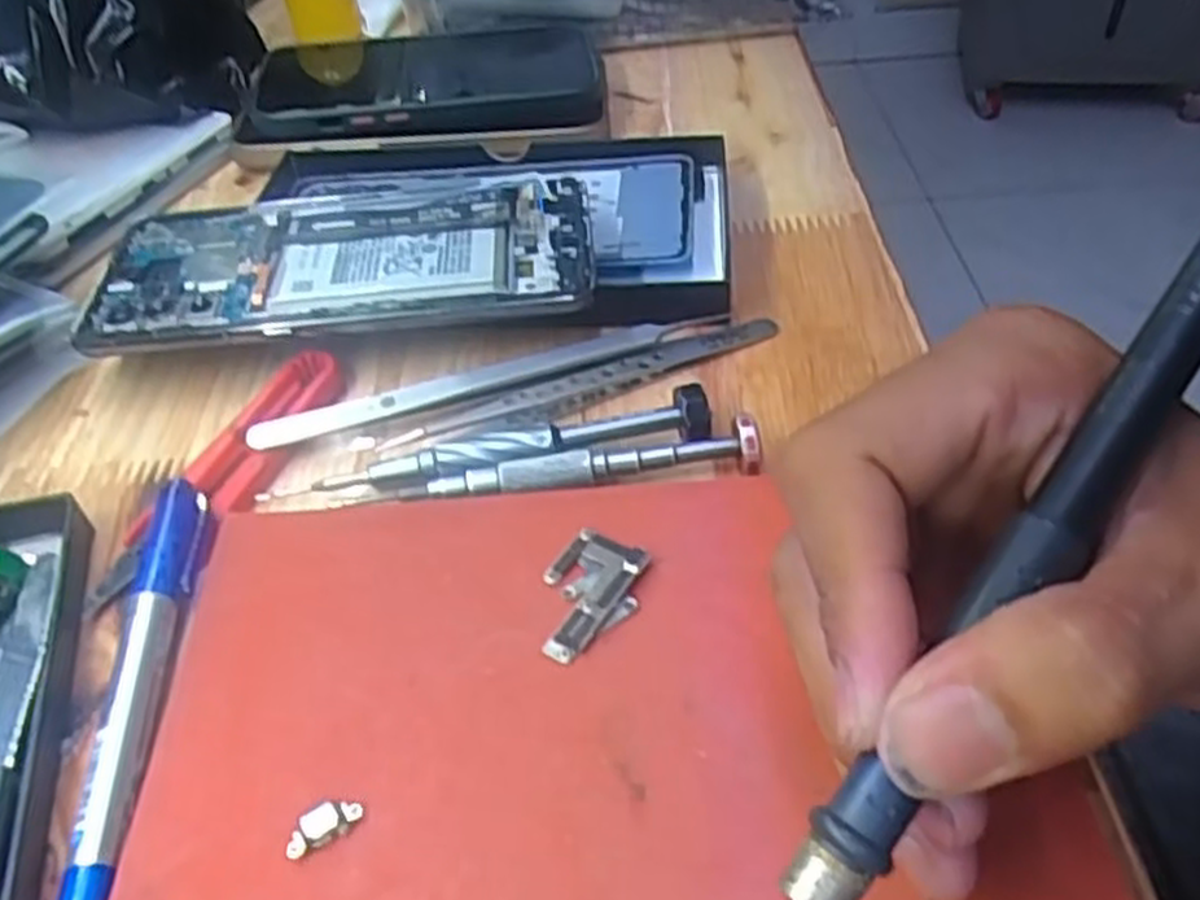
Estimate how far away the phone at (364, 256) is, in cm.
33.1
